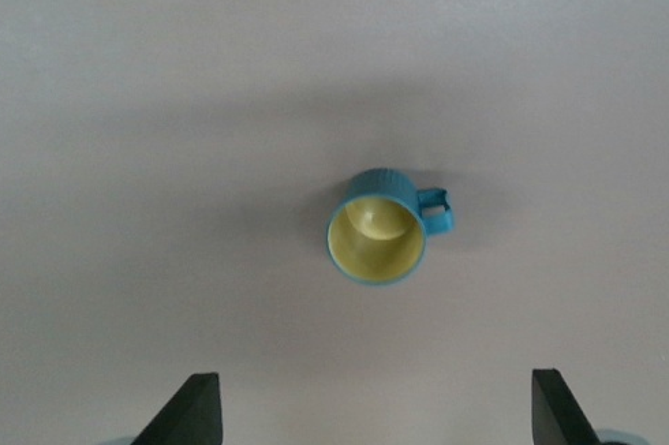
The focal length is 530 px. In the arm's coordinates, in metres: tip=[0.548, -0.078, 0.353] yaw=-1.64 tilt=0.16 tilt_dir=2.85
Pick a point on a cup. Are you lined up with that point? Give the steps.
Cup: at (378, 227)
Where the gripper would land: (409, 149)
Error right in the image ≈ -0.031 m
Error up in the image ≈ -0.077 m
Image right, in the arm's axes = (cos(yaw), sin(yaw)) = (cos(-1.64), sin(-1.64)) = (-0.069, -0.998)
Image up, in the arm's axes = (-sin(yaw), cos(yaw)) = (0.998, -0.069)
Move = error right × image right + error up × image up = -0.031 × (-0.069, -0.998) + (-0.077) × (0.998, -0.069) = (-0.075, 0.036) m
Target = tip + move = (0.548, -0.078) + (-0.075, 0.036) = (0.473, -0.042) m
Length of the move = √((-0.075)² + 0.036²) = 0.083 m
Lined up (within 0.02 m)? 0.083 ≥ 0.02, so no
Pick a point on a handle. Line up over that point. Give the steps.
Handle: at (433, 198)
Where the gripper would land: (409, 149)
Error right in the image ≈ 0.023 m
Error up in the image ≈ -0.045 m
Image right, in the arm's axes = (cos(yaw), sin(yaw)) = (cos(-1.64), sin(-1.64)) = (-0.069, -0.998)
Image up, in the arm's axes = (-sin(yaw), cos(yaw)) = (0.998, -0.069)
Move = error right × image right + error up × image up = 0.023 × (-0.069, -0.998) + (-0.045) × (0.998, -0.069) = (-0.046, -0.020) m
Target = tip + move = (0.548, -0.078) + (-0.046, -0.020) = (0.502, -0.098) m
Length of the move = √((-0.046)² + (-0.020)²) = 0.050 m
Already lined up (within 0.02 m)? 0.050 ≥ 0.02, so no
